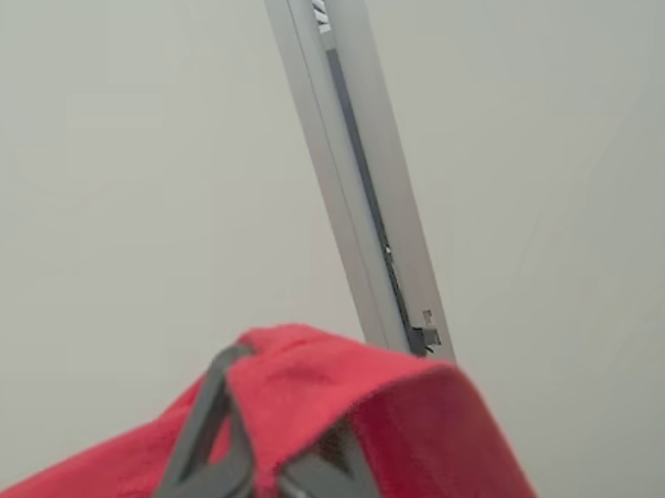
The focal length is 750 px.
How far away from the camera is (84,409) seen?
738 mm

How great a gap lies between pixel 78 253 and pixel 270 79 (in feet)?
0.824

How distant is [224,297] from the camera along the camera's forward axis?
0.686 metres

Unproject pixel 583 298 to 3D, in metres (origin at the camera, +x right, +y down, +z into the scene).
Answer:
(0.201, 0.041, 0.627)

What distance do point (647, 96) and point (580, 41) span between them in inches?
2.50

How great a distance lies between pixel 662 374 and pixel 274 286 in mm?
329

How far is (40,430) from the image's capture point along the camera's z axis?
0.753 metres

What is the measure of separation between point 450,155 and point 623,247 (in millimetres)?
153

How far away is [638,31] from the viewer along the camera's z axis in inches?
22.73

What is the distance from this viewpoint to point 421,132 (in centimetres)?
62.9

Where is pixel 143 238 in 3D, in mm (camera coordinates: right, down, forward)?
(-179, -10, 689)

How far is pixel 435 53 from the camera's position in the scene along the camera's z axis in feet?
2.006

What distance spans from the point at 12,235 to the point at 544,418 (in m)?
0.526

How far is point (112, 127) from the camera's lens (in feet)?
2.203

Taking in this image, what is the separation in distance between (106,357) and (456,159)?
38.3 centimetres

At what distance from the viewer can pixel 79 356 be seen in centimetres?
72.7

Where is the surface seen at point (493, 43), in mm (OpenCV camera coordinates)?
(120, -158, 601)

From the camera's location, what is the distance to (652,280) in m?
0.612
